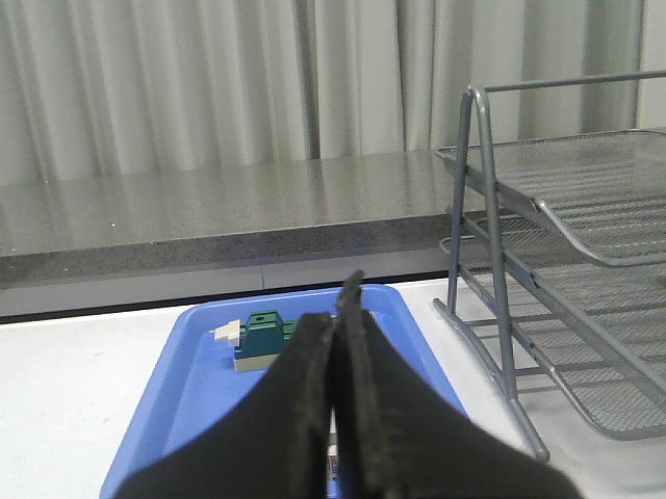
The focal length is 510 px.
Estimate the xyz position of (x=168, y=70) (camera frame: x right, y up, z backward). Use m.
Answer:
(-0.377, 0.356, -1.168)

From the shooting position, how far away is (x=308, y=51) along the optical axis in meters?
1.212

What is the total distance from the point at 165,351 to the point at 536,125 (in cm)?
111.2

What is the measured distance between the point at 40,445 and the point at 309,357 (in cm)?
45.5

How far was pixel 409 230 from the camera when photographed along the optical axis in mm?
698

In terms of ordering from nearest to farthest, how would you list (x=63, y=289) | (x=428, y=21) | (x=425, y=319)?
(x=425, y=319), (x=63, y=289), (x=428, y=21)

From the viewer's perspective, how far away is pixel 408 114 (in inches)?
49.28

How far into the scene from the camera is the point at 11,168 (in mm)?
1223

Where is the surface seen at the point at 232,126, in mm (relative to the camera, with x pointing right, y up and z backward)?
(-245, 242, -1233)

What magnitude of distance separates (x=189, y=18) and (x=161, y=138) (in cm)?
28.5

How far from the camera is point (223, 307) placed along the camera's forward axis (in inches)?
24.36

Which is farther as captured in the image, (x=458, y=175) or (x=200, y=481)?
(x=458, y=175)

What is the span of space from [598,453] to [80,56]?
125.2 centimetres

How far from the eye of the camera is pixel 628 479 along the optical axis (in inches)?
14.06

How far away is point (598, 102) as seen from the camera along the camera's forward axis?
1.283 m

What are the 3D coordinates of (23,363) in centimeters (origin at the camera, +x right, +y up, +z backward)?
(-35.1, -15.5, -58.1)

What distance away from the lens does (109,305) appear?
2.318ft

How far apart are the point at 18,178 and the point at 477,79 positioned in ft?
3.719

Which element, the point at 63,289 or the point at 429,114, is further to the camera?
the point at 429,114

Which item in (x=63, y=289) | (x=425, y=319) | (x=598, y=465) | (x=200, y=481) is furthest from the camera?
(x=63, y=289)

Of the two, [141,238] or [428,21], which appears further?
[428,21]

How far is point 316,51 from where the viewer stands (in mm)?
1190

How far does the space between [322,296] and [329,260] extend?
90 millimetres
